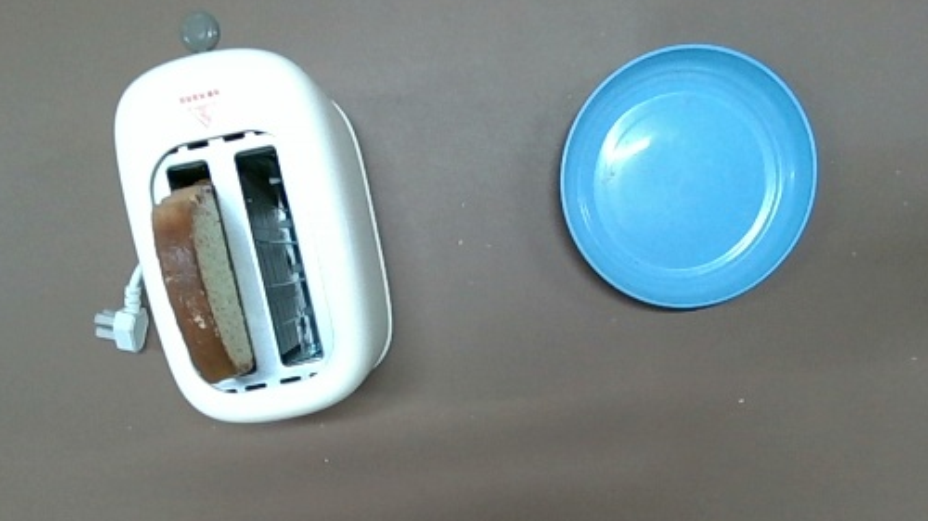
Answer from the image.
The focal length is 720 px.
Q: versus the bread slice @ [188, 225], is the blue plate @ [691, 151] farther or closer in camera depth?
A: farther
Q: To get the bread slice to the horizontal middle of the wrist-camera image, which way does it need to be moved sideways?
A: right
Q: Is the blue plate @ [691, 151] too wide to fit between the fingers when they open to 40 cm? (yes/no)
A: No.
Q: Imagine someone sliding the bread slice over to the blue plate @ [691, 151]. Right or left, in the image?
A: right
